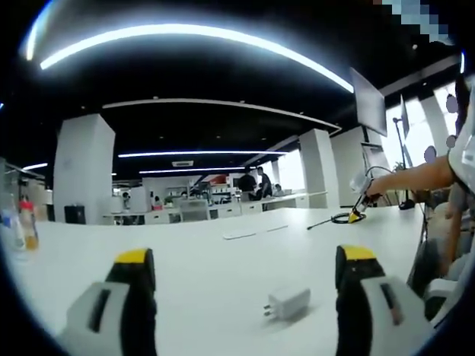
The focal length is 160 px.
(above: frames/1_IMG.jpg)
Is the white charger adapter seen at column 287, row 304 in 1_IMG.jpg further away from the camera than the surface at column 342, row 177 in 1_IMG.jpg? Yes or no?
no

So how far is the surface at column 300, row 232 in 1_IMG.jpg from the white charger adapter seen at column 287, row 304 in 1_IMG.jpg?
45cm

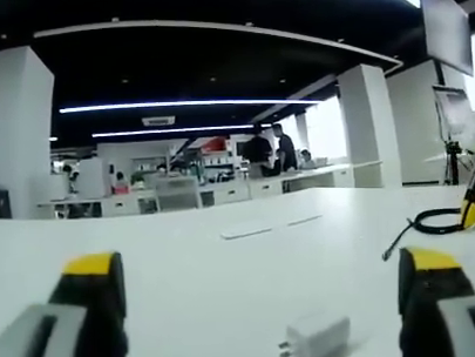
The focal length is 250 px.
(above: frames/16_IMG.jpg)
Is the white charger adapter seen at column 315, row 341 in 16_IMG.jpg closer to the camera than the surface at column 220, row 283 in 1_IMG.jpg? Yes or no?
yes

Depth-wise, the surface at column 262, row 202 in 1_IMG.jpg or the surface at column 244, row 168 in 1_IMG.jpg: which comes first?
the surface at column 262, row 202 in 1_IMG.jpg

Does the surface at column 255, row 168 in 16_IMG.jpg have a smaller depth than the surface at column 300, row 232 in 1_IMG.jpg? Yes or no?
no

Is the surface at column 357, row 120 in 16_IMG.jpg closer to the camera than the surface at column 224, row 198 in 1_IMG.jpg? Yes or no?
yes

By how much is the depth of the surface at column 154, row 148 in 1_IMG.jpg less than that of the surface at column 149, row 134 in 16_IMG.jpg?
137cm

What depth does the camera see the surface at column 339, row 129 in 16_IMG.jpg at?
572cm

